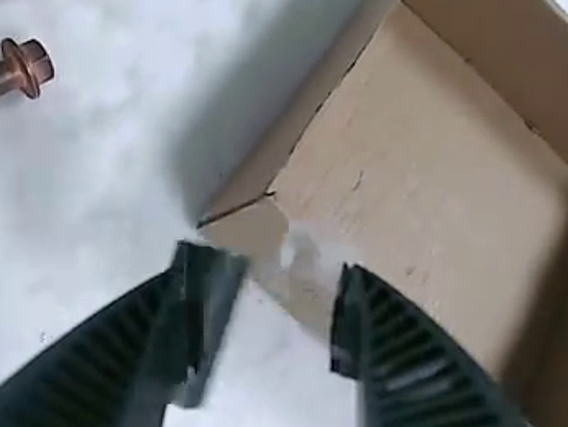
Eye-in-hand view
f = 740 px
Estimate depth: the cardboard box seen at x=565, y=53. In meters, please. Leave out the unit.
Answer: 0.305
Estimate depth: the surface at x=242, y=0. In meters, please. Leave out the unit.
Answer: 0.276
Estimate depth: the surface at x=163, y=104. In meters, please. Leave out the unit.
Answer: 0.252
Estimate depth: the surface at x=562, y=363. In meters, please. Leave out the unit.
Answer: 0.299
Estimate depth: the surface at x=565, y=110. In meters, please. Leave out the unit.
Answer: 0.328
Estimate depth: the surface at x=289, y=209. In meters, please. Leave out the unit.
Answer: 0.266
